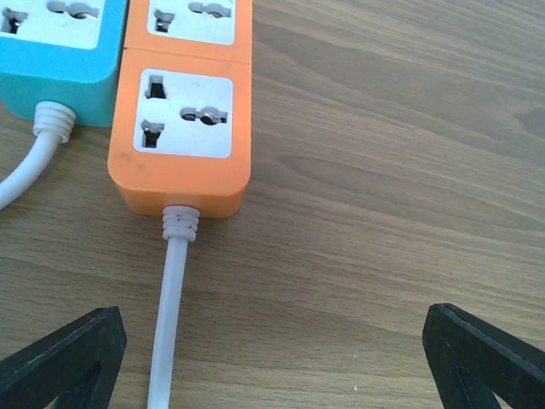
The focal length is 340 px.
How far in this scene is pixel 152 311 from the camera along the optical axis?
12.9 centimetres

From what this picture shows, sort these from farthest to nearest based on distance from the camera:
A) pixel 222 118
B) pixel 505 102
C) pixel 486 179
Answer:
1. pixel 505 102
2. pixel 486 179
3. pixel 222 118

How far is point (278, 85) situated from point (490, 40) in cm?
15.7

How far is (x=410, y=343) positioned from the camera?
149 mm

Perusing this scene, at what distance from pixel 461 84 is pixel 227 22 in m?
0.15

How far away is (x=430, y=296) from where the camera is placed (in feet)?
0.52

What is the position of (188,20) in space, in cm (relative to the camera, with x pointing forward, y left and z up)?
(13.2, 3.3, 7.5)

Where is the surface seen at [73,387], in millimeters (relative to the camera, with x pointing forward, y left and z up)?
(80, 48, -43)

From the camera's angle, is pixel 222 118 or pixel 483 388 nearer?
pixel 483 388

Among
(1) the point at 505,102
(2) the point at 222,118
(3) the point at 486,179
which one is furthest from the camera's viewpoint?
(1) the point at 505,102

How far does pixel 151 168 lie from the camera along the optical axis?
0.11m

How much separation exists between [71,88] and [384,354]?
0.16m

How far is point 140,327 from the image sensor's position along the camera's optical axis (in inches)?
4.98

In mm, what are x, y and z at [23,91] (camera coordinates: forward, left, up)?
(120, 90, 42)

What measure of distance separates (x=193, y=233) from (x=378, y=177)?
0.319 ft

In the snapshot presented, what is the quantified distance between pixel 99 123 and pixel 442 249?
0.17 meters

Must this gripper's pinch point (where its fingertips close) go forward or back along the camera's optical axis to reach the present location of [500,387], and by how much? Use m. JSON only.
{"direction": "back", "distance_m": 0.030}

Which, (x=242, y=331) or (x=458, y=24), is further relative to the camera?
(x=458, y=24)

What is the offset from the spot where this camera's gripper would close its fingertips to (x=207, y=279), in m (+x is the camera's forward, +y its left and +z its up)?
(0.042, 0.027, 0.005)

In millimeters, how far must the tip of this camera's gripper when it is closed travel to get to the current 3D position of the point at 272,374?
49

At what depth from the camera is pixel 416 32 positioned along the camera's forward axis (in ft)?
0.67

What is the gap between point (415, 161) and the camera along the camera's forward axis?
178 millimetres

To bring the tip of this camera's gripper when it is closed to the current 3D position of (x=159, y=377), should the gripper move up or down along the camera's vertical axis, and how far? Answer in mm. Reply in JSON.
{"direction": "down", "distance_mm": 25}

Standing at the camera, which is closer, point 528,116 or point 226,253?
point 226,253

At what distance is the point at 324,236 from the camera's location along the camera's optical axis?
0.15 metres

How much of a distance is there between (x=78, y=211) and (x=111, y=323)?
0.211 ft

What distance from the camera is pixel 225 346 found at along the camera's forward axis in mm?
131
